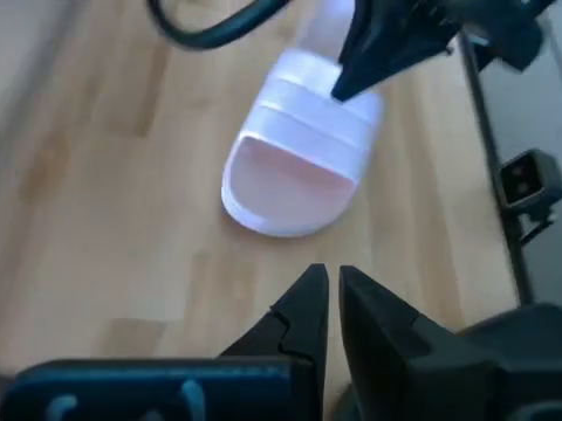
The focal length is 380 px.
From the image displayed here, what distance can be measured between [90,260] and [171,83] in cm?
17.1

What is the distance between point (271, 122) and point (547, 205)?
0.256 m

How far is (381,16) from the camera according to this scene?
0.232 meters

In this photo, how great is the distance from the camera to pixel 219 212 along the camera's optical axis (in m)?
0.298

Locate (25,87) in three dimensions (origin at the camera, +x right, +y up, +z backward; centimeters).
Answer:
(-19.1, 9.3, -29.2)

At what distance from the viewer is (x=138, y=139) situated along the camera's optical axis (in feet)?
0.996

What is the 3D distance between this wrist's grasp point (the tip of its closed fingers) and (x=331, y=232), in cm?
21.6

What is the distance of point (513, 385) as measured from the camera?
0.034 metres

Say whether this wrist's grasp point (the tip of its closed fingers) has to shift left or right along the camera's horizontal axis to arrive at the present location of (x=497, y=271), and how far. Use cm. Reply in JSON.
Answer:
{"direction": "right", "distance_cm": 18.0}

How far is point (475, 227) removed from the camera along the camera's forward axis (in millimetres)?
346

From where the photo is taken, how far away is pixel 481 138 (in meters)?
0.405

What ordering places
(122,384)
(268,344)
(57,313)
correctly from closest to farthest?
1. (122,384)
2. (268,344)
3. (57,313)

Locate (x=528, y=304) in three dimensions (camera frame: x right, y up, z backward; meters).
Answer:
(0.219, -0.083, -0.321)

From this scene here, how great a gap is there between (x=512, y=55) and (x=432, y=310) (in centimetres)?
20.9

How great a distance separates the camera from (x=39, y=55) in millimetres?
308

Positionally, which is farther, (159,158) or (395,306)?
(159,158)

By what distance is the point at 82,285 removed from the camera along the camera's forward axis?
0.800 feet

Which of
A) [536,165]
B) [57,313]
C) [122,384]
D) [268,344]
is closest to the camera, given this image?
[122,384]

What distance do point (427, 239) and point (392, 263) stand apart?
0.048 metres

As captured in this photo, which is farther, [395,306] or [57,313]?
[57,313]

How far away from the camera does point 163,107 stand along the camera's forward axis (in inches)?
12.80

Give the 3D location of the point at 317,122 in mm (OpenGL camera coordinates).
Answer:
(28, 65, -281)

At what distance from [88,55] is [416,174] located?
12.07 inches

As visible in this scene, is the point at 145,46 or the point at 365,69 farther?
the point at 145,46

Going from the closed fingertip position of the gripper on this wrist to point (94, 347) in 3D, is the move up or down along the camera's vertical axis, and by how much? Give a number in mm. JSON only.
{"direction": "down", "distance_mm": 62}

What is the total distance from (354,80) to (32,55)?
25.2 cm

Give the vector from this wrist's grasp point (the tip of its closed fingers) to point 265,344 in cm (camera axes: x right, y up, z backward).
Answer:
(-1.8, -0.2, 4.7)
